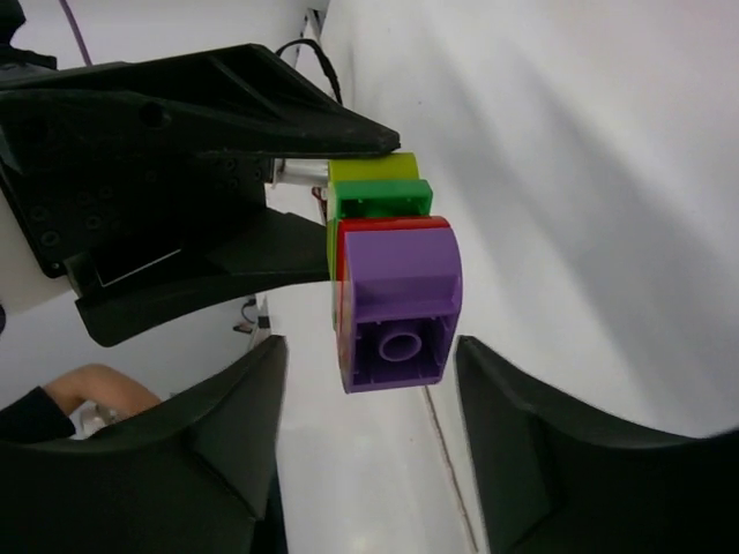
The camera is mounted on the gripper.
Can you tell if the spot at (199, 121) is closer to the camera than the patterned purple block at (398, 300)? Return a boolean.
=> false
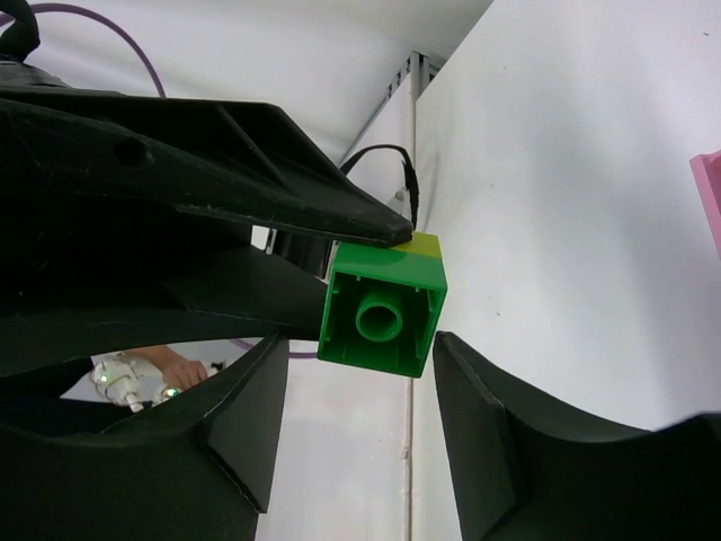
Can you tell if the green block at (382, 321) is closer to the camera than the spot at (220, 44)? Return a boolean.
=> true
